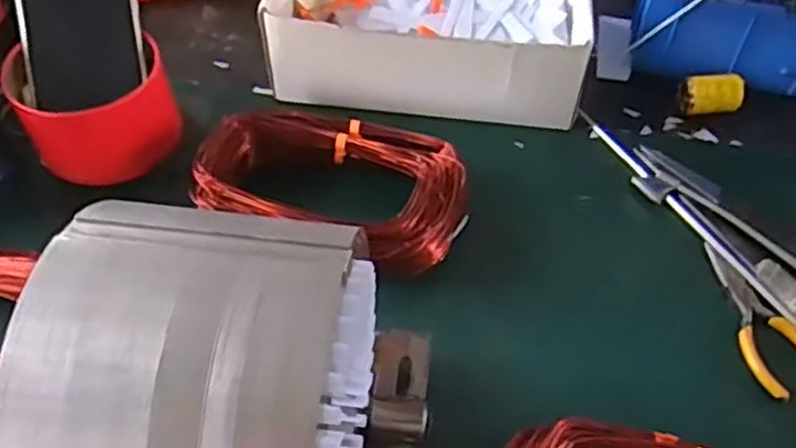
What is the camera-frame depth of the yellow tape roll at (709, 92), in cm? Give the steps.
Opposite edges: (680, 96), (746, 92)
Physical size parallel to the image plane ≈ 5.4 cm
Size in the image = √((746 - 680)² + (96 - 92)²) = 66 px
Focal length ≈ 730 px
Depth = focal length · physical size / size in the image = 730 · 5.4 / 66 = 59.7 cm
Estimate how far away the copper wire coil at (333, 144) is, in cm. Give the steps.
Opposite edges: (205, 139), (463, 226)
Physical size parallel to the image plane ≈ 18.8 cm
Size in the image = √((463 - 205)² + (226 - 139)²) = 272 px
Depth = focal length · physical size / size in the image = 730 · 18.8 / 272 = 50.5 cm
